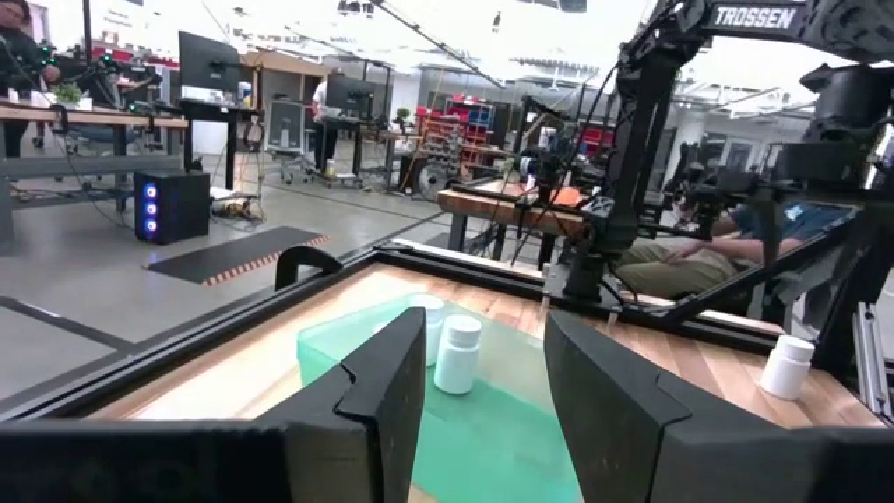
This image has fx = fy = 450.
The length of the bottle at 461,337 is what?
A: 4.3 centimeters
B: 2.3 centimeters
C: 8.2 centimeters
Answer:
C
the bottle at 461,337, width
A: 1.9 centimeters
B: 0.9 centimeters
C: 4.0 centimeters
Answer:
C
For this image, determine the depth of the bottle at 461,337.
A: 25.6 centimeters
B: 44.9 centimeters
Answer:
B
